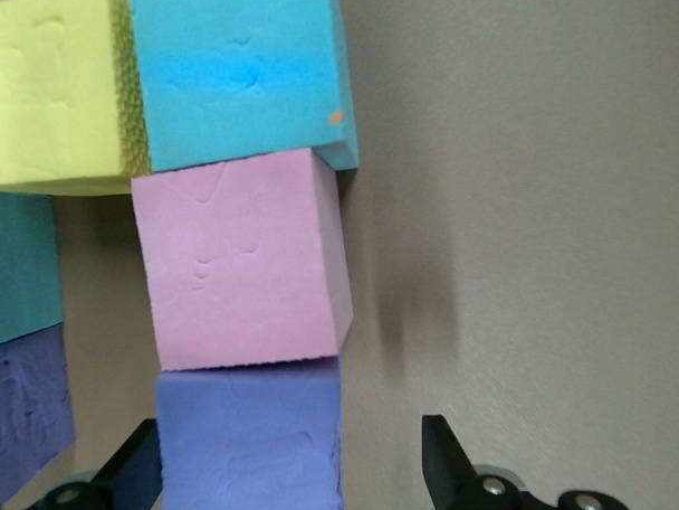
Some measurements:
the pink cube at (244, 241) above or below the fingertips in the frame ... Above
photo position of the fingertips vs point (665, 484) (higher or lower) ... Higher
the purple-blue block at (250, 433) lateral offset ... 1.2 cm left
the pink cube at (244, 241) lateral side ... Left
